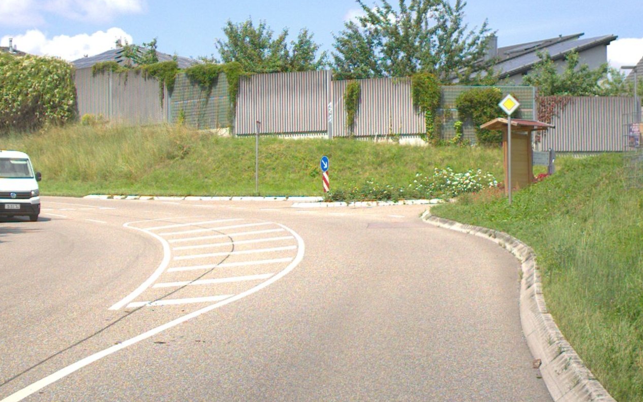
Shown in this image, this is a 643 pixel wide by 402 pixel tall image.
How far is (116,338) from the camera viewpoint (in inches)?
636

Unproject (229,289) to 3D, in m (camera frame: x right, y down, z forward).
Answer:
(-1.22, 1.16, 23.08)

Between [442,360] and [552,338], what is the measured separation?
1766 mm

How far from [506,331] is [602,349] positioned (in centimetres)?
412

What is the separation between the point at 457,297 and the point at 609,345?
338 inches

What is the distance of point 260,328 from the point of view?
57.2 ft

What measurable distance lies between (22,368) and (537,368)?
4.12 metres

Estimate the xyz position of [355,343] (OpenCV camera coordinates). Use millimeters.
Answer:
(310, 1297, 16114)

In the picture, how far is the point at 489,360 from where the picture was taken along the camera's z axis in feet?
48.2

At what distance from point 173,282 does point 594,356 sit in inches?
464

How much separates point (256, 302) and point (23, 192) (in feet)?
121

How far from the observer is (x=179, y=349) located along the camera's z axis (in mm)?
15256

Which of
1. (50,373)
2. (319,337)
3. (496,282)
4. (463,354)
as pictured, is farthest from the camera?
(496,282)

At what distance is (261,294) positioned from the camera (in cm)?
2205

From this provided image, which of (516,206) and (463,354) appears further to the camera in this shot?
(516,206)

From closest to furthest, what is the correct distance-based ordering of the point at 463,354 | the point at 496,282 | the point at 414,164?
the point at 463,354 → the point at 496,282 → the point at 414,164

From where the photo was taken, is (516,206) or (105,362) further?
(516,206)

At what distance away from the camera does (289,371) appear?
44.8ft

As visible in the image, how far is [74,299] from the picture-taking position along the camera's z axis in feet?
68.3

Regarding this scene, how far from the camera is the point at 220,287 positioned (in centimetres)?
2341

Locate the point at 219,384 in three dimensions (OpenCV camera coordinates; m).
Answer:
(-0.74, 1.32, 12.66)

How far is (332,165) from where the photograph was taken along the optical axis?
262 feet

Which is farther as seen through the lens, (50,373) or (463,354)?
(463,354)
